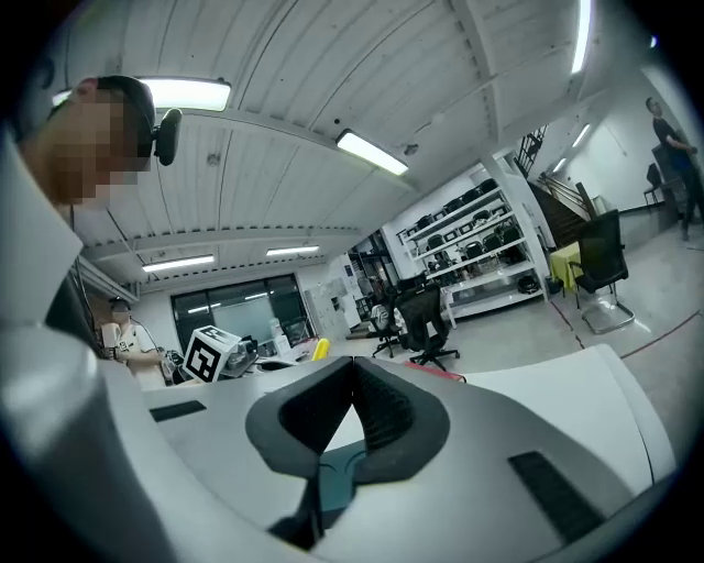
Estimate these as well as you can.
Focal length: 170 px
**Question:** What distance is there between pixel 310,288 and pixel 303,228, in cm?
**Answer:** 195.1 cm or so.

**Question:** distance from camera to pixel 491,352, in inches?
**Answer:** The camera is 59.9 in from pixel 491,352.

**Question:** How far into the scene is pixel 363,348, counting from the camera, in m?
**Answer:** Roughly 3.566 m from the viewpoint.

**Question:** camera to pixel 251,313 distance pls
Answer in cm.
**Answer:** 415.8 cm.

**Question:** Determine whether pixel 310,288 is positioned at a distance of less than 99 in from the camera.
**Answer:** No

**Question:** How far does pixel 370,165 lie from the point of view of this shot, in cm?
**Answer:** Roughly 202.6 cm.

